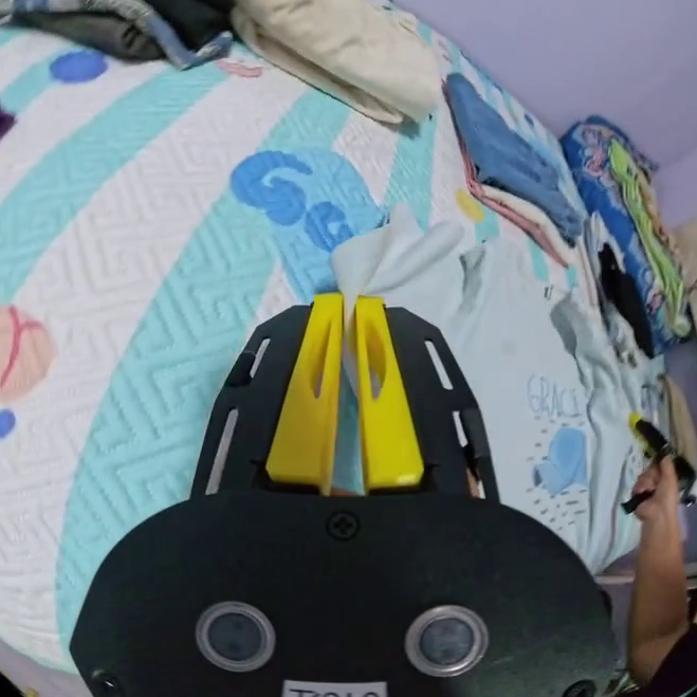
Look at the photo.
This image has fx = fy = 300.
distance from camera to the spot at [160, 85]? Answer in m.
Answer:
0.188m.
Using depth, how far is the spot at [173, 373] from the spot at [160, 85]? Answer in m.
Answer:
0.296m.
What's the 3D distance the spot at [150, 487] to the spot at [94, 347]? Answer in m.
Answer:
0.088m.
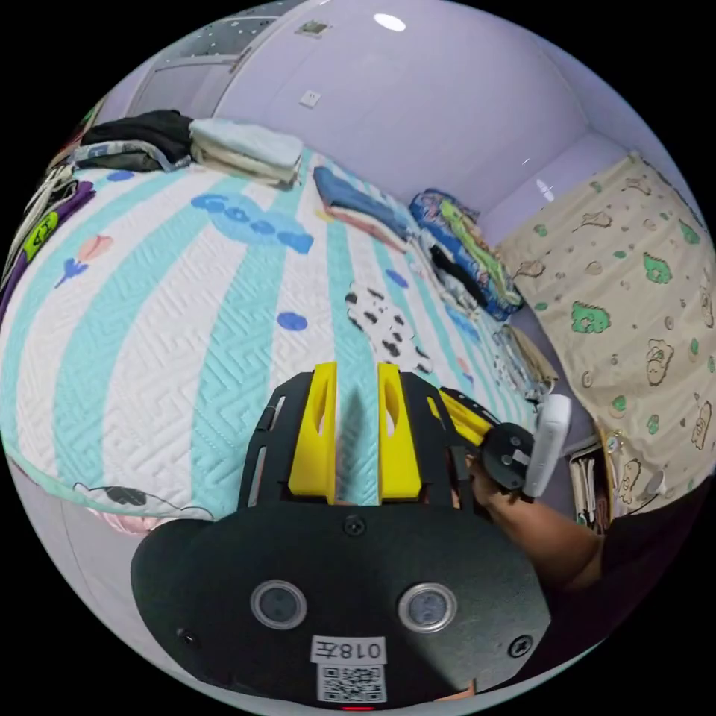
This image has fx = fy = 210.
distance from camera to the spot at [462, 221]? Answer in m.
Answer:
1.218m.
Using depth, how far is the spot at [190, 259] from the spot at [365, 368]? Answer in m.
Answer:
0.292m.
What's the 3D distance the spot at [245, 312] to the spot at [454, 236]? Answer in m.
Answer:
1.412m.
